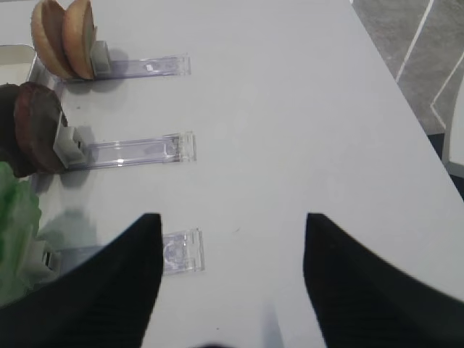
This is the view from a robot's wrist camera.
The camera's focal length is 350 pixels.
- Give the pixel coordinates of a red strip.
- This image doesn't seem to have a red strip in it.
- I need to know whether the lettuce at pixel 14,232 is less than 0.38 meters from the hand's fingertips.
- Yes
